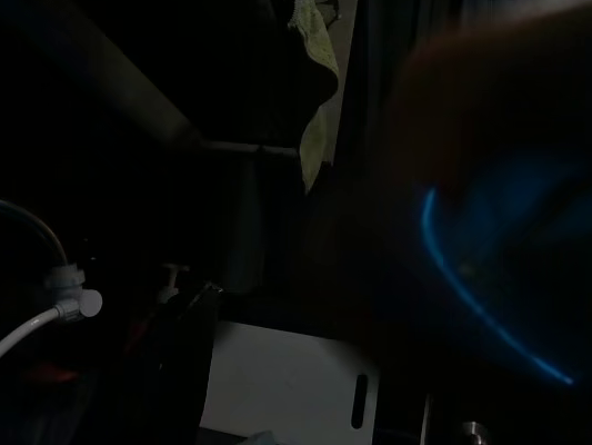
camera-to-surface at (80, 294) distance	17.2 inches.
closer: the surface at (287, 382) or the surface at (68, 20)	The surface at (68, 20).
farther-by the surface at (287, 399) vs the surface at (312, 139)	5.9 inches.
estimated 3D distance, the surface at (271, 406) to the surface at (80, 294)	16.7 inches.
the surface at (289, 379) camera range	29.8 inches.
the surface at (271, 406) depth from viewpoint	29.4 inches.
